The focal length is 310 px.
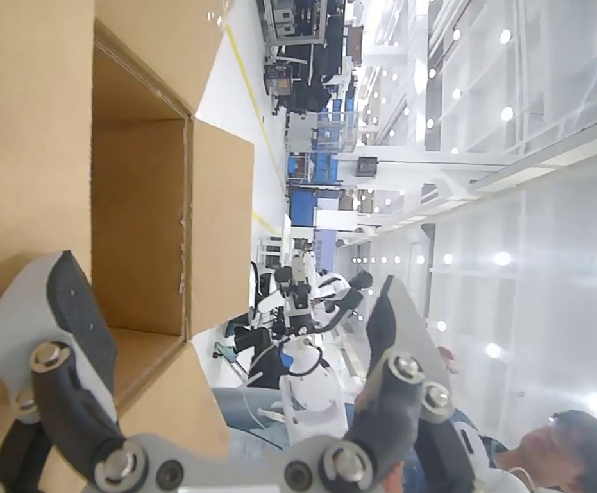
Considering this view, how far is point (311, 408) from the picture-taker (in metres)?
0.513

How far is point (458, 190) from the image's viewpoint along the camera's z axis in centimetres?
753.1

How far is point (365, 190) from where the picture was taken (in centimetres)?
787.1

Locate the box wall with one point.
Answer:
(140, 185)

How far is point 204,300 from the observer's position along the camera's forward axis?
0.339 meters

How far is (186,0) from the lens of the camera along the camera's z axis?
214 mm

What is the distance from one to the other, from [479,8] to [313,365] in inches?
321.26

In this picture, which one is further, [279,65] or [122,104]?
[279,65]

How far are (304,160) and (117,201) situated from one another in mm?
7446

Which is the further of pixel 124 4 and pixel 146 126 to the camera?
pixel 146 126

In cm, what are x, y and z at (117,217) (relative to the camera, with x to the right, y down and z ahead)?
(-19.9, -3.3, 31.2)

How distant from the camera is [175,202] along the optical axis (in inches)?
12.04

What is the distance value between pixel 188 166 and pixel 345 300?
1.344ft

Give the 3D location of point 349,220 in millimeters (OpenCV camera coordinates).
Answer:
(1219, -626, 7825)

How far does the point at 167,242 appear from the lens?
1.018ft

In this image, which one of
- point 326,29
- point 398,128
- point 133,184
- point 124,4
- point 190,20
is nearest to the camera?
point 124,4

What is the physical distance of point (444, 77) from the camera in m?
7.256

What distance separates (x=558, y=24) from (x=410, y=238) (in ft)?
15.788
